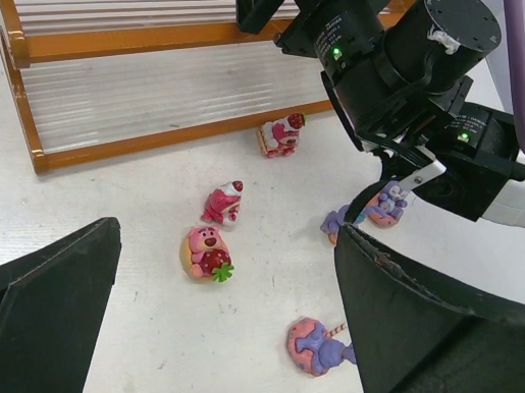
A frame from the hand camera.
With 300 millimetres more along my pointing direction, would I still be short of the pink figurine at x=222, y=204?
no
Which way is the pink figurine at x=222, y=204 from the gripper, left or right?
left
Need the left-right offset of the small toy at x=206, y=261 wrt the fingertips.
left: 32 millimetres
